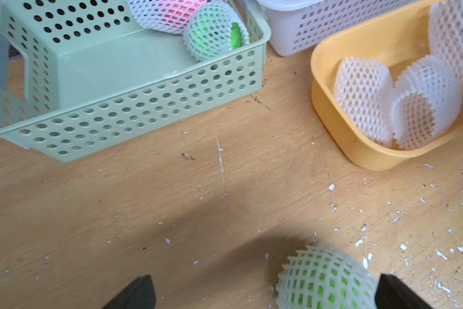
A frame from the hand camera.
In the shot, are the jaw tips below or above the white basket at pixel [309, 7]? Below
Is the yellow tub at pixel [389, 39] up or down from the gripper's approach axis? Up
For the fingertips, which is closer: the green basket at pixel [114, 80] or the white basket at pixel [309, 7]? The white basket
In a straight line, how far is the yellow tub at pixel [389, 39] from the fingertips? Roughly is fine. 0.35 m
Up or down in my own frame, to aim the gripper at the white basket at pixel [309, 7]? Up
